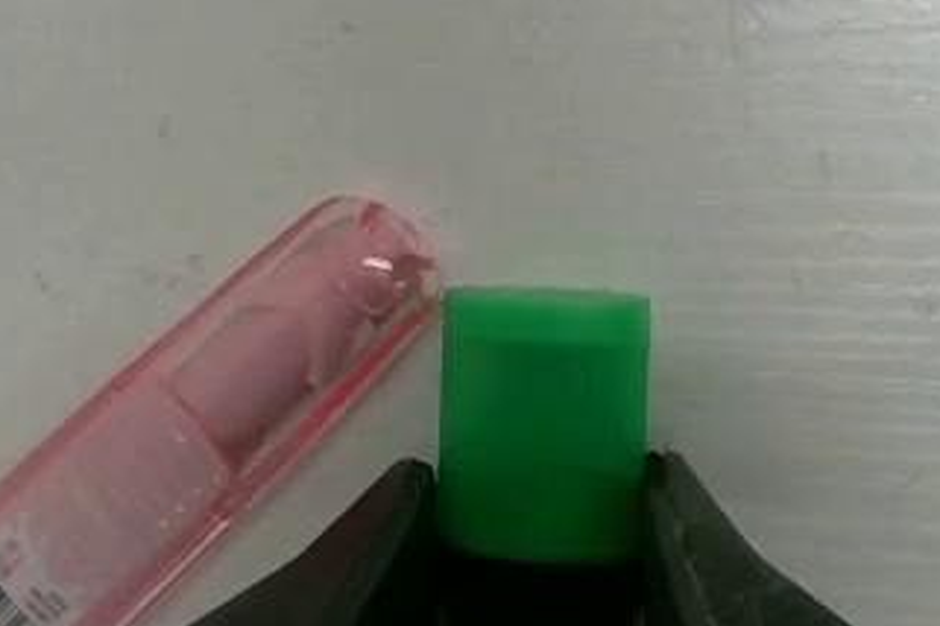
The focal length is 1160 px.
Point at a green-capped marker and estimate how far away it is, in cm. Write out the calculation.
Position in the image: (546, 416)
Endpoints: (539, 563), (548, 291)
Apparent size = sqrt((548 - 539)^2 + (563 - 291)^2) = 272 px
Real size: about 3.1 cm
Depth = focal length * real size / apparent size = 1160 * 3.1 / 272 = 13.2 cm
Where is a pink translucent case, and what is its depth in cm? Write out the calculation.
Position in the image: (183, 443)
Endpoints: (123, 369), (252, 505)
Apparent size = sqrt((252 - 123)^2 + (505 - 369)^2) = 187 px
Real size: about 2.5 cm
Depth = focal length * real size / apparent size = 1160 * 2.5 / 187 = 15.5 cm
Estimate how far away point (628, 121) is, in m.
0.146
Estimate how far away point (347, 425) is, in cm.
15.6
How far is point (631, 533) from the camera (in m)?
0.135
